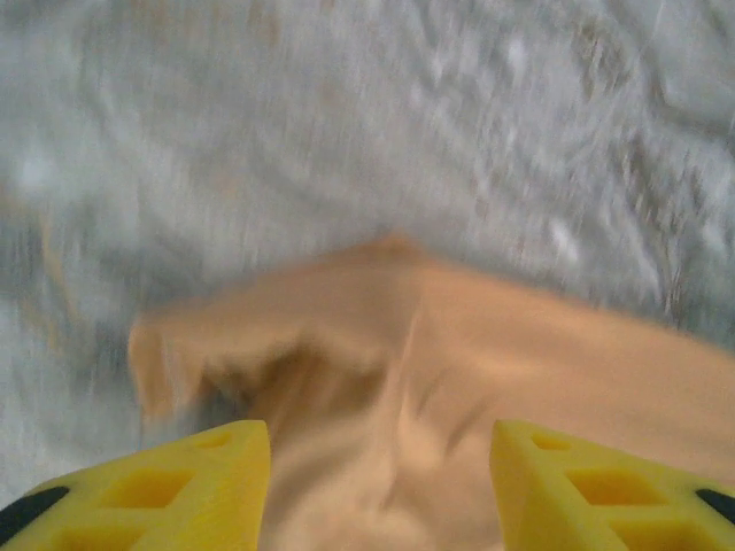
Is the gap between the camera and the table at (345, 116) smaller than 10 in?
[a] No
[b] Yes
b
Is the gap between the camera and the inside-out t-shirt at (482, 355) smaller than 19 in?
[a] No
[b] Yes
b
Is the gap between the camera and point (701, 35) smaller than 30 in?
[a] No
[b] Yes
b
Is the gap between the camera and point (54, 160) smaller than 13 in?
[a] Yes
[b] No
a
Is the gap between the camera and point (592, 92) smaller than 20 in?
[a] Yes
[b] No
a
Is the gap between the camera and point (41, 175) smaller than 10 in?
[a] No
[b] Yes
b
